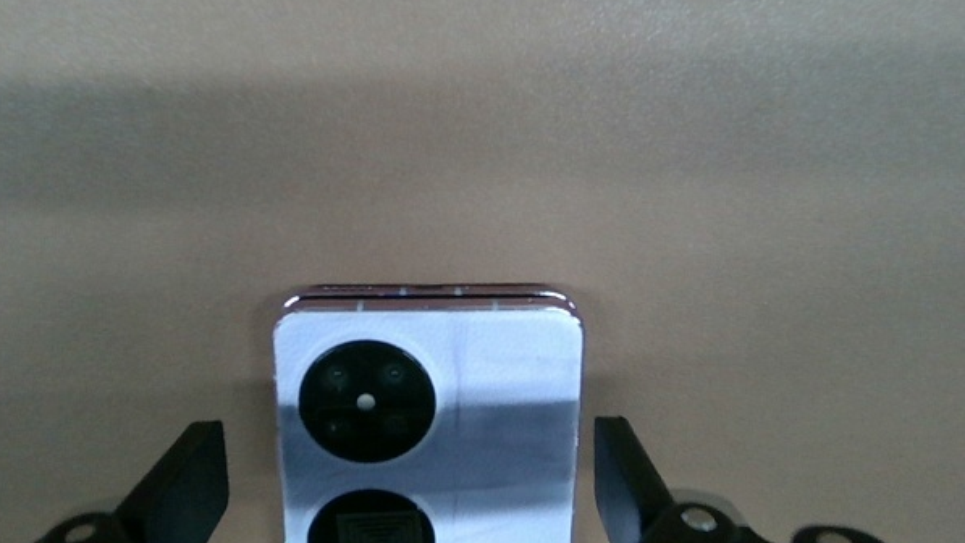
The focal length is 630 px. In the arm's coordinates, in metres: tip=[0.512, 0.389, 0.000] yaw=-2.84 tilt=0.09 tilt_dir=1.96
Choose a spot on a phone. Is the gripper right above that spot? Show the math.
Phone: at (429, 443)
Spot straight below the gripper: (410, 428)
Offset right in the picture ≈ 0.005 m
Offset up in the picture ≈ 0.006 m, after correcting for the viewing angle (in raw pixels, the point is below the landing spot)
Picture right, in the arm's axes = (cos(yaw), sin(yaw)) = (cos(-2.84), sin(-2.84)) = (-0.955, -0.297)
Picture up, in the arm's axes = (-sin(yaw), cos(yaw)) = (0.297, -0.955)
Move = offset right × picture right + offset up × picture up = 0.005 × (-0.955, -0.297) + 0.006 × (0.297, -0.955) = (-0.003, -0.007) m
New position = tip + move = (0.512, 0.389) + (-0.003, -0.007) = (0.509, 0.382) m
Length of the move = √((-0.003)² + (-0.007)²) = 0.008 m
Lined up (within 0.02 m)? 0.008 < 0.02, so yes
